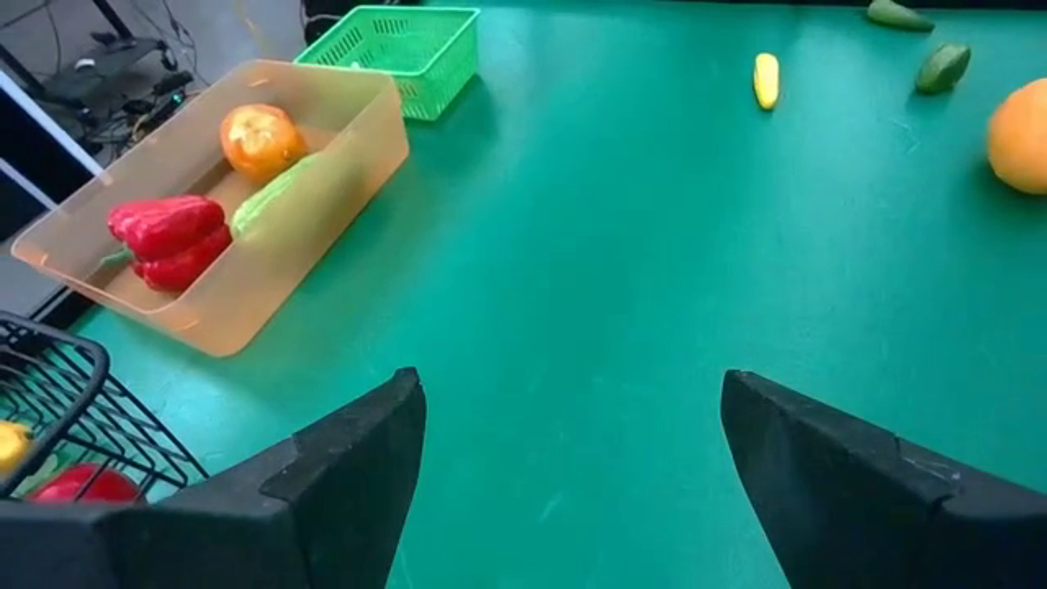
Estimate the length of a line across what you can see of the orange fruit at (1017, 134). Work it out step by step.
Actual size ~ 6.0 cm
Endpoints: (1017, 90), (1017, 188)
Apparent size = 188 - 90 = 98 px
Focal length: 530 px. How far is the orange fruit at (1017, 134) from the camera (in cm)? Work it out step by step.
Distance from the camera = focal length * actual size / apparent size = 530 * 6.0 / 98 = 32.4 cm
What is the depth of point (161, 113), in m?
2.469
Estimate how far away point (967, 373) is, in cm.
26.6
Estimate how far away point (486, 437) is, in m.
0.293
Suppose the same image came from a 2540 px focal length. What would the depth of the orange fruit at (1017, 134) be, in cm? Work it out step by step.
Distance from the camera = focal length * actual size / apparent size = 2540 * 6.0 / 98 = 155.5 cm
